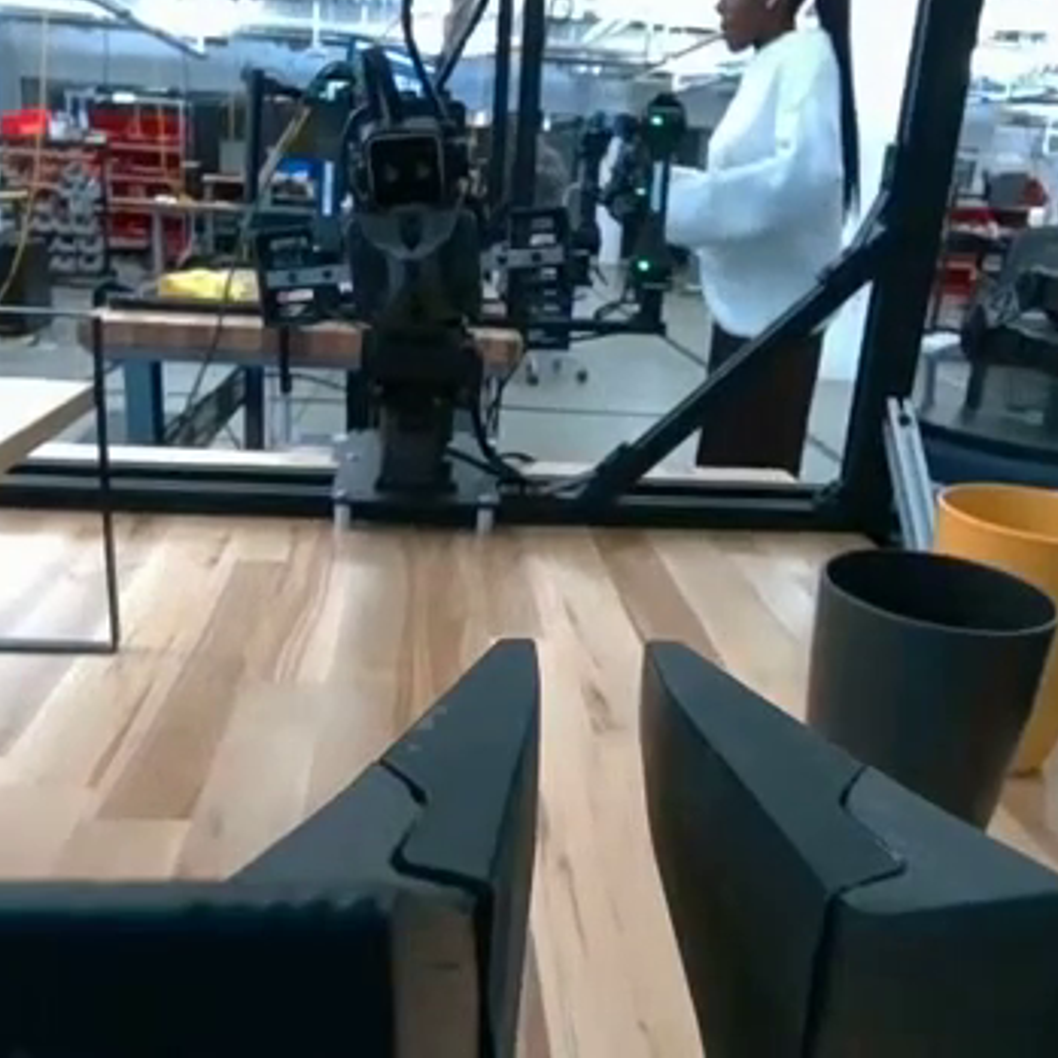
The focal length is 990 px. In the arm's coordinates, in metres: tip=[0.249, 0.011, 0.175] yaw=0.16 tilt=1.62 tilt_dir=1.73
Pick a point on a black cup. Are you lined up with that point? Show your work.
Black cup: pixel (877, 706)
Where the gripper would land, going straight down: below the image
Error right in the image: about 0.115 m
Error up in the image: about 0.193 m
Image right, in the arm's axes = (cos(yaw), sin(yaw)) = (cos(0.16), sin(0.16)) = (0.987, 0.159)
Image up, in the arm's axes = (-sin(yaw), cos(yaw)) = (-0.159, 0.987)
Move = error right * image right + error up * image up = 0.115 * (0.987, 0.159) + 0.193 * (-0.159, 0.987) = (0.083, 0.209) m
Target = tip + move = (0.249, 0.011) + (0.083, 0.209) = (0.332, 0.220) m
Distance to move = sqrt(0.083^2 + 0.209^2) = 0.225 m
Lined up (within 0.02 m)? 0.225 >= 0.02, so no
